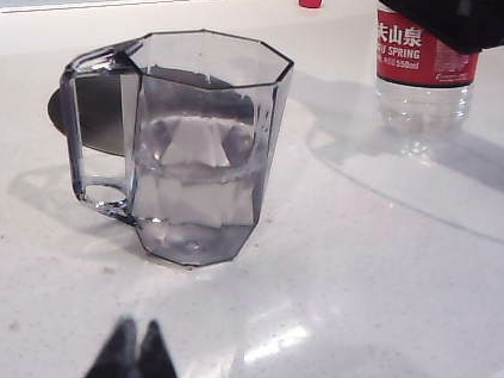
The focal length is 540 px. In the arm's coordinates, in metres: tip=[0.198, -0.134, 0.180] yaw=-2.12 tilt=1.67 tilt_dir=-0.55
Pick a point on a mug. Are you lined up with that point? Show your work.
Mug: pixel (188, 148)
Spot straight below the gripper: below the picture
Offset right in the picture: about 0.008 m
Offset up in the picture: about 0.147 m
Picture right, in the arm's axes = (cos(yaw), sin(yaw)) = (cos(-2.12), sin(-2.12)) = (-0.522, -0.853)
Picture up, in the arm's axes = (-sin(yaw), cos(yaw)) = (0.853, -0.522)
Move = offset right * picture right + offset up * picture up = 0.008 * (-0.522, -0.853) + 0.147 * (0.853, -0.522) = (0.121, -0.084) m
Target = tip + move = (0.198, -0.134) + (0.121, -0.084) = (0.319, -0.218) m
Distance to move = sqrt(0.121^2 + (-0.084)^2) = 0.147 m
Lined up (within 0.02 m)? 0.147 >= 0.02, so no
